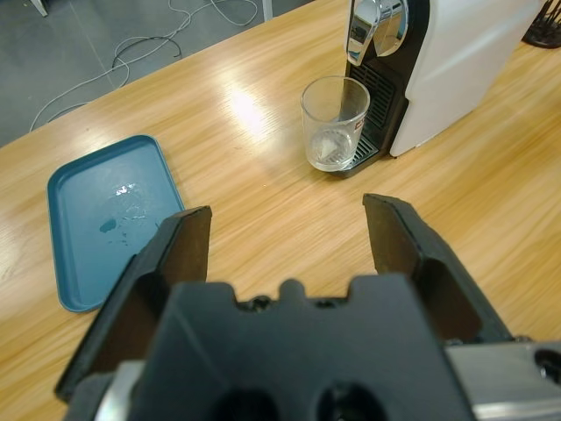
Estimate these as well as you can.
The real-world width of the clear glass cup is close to 6 cm.
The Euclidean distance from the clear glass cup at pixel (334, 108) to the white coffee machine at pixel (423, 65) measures 11 cm.
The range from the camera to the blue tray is 37 cm.
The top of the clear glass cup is 11 cm above the table.
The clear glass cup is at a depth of 32 cm.
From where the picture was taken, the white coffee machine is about 24 cm away.
